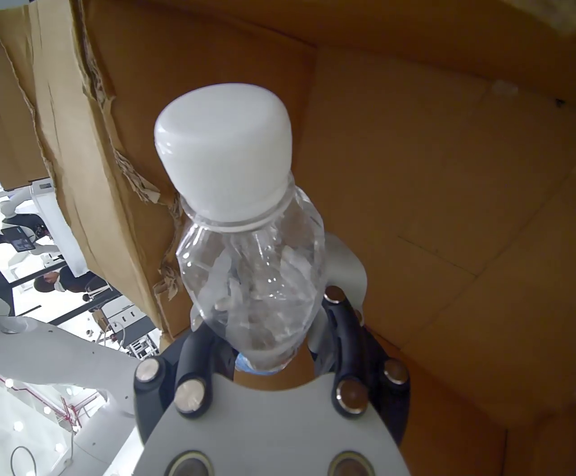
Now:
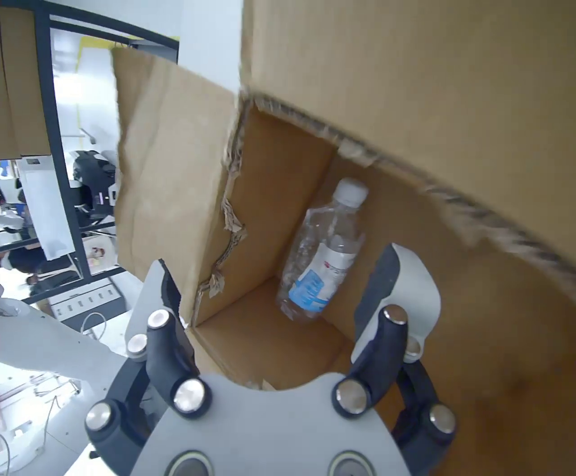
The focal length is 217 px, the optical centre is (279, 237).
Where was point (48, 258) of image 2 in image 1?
[75, 274]
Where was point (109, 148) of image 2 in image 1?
hidden
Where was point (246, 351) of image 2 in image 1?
hidden
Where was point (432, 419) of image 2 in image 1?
on the gripper
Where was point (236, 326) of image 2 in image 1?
hidden
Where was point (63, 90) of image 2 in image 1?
hidden
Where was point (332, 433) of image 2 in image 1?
on the gripper
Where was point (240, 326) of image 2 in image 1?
hidden
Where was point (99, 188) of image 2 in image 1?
hidden
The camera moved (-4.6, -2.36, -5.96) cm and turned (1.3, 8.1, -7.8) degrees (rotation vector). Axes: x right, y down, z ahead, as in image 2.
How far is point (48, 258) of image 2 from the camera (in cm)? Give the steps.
Match in image 1: (75, 274)
Lens distortion: too large to triangulate
Estimated depth ≈ 66.5 cm
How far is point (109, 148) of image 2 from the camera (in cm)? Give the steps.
Match in image 1: hidden, so can't triangulate
Estimated depth ≈ 187.9 cm
